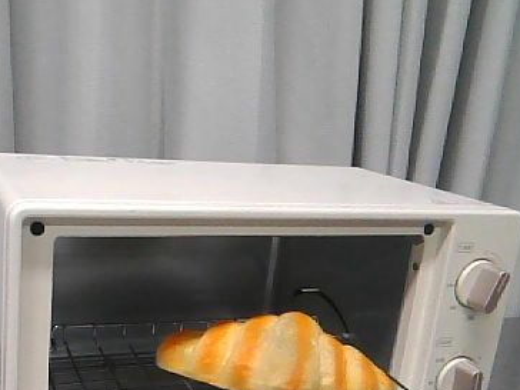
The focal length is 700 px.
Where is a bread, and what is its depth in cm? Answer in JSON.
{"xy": [276, 359], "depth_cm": 44.0}
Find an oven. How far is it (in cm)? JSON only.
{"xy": [107, 256], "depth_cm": 59.5}
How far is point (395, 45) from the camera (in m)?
0.78
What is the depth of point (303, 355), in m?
0.44
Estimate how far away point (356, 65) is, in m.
0.78
